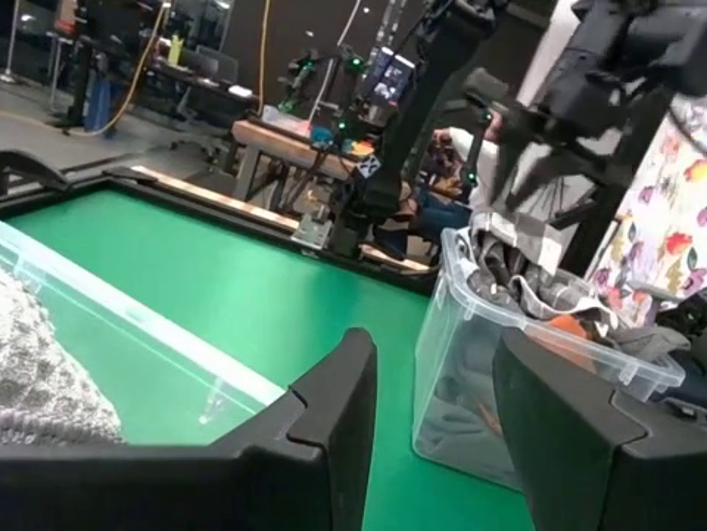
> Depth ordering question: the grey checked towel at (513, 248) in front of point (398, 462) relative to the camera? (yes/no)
no
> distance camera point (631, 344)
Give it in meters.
approximately 0.344m
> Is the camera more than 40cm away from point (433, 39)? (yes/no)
yes
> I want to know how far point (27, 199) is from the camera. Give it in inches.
approximately 25.8in
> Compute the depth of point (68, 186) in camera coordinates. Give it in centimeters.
approximately 73.4cm
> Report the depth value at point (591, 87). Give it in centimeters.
approximately 39.1cm
